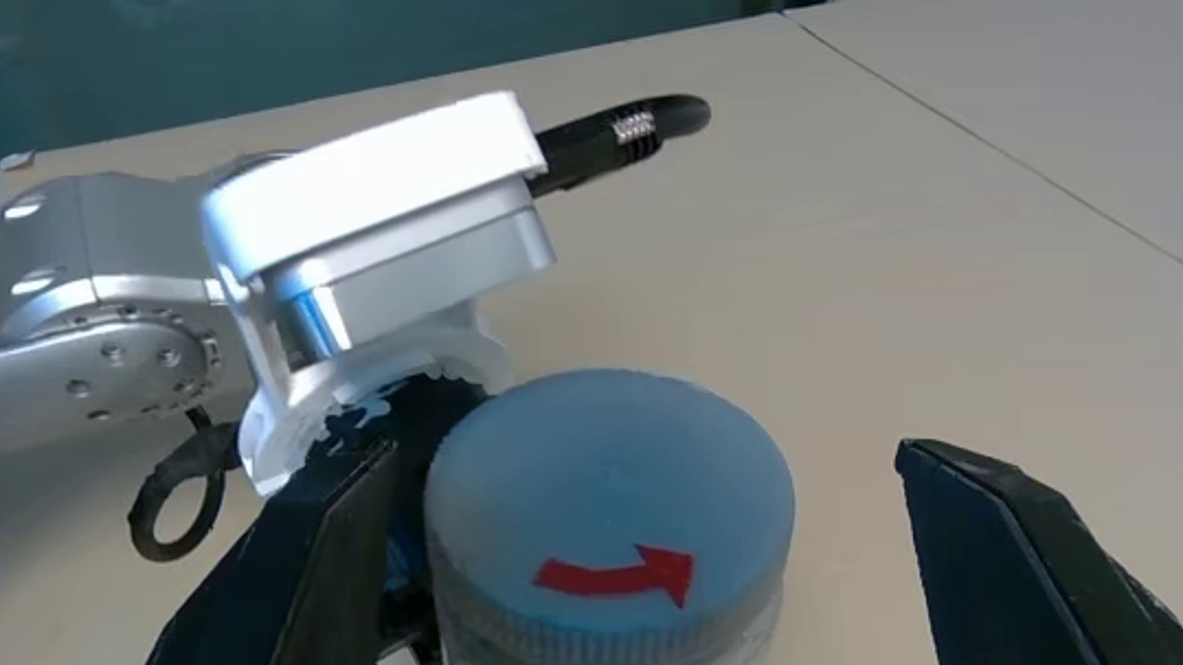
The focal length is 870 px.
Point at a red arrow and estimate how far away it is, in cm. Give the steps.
Pixel: (663, 569)
Opposite edges: (544, 563), (691, 580)
Size in the image = sqrt((691 - 544)^2 + (580 - 563)^2) = 148 px
Actual size ≈ 2.0 cm
Distance = focal length * actual size / size in the image = 870 * 2.0 / 148 = 11.8 cm
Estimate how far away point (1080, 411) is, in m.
0.414
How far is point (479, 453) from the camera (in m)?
0.135
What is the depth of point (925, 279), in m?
0.492
